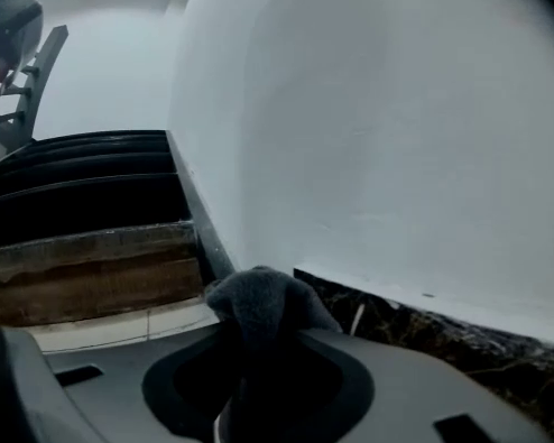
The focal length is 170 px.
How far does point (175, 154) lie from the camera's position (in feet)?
1.643

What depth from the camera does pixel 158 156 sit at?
22.31 inches

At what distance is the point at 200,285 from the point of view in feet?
0.968

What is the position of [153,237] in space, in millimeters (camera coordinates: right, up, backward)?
(-214, -24, -245)

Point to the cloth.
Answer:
[260,298]

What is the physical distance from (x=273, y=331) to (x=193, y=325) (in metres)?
0.195

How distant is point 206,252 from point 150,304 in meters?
0.158

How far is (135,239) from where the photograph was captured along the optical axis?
227 mm

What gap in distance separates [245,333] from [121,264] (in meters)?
0.277

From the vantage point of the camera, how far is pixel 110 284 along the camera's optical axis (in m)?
0.197

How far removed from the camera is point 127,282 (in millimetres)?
216

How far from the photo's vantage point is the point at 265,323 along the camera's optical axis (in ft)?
0.288

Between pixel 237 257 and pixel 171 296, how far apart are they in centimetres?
16.6

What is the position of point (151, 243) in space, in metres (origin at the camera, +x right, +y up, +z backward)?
(-0.216, -0.036, -0.244)

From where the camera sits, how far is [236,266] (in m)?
0.237
